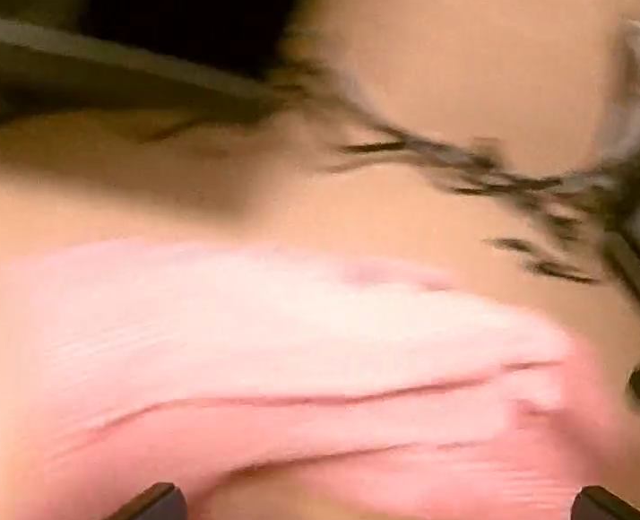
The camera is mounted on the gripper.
Between the surface at x=511, y=18 and the surface at x=8, y=429, how far is it in centimetres? Leave out the unit.
44.9
Between the surface at x=354, y=255 and the surface at x=238, y=143, how far is it in centimetres? Leave out the unit.
11.4
Between the surface at x=323, y=39 and the surface at x=134, y=61, how far is it in centimetres? Leave out the unit.
25.4
The surface at x=511, y=18 and the surface at x=354, y=255: which is further from the camera?
surface at x=511, y=18
distance camera the surface at x=238, y=143
In centimetres, please. Leave out the unit.
45.0
What distance separates the surface at x=323, y=39 from the camera in centimetres? Leave out the unit.
47.3
What's the distance from my viewpoint to the surface at x=337, y=11 in centimetres? Leave out the unit.
46.5
How far off is the surface at x=8, y=429 from whoever took this picture in centimetres? Leave out the unit.
23.2
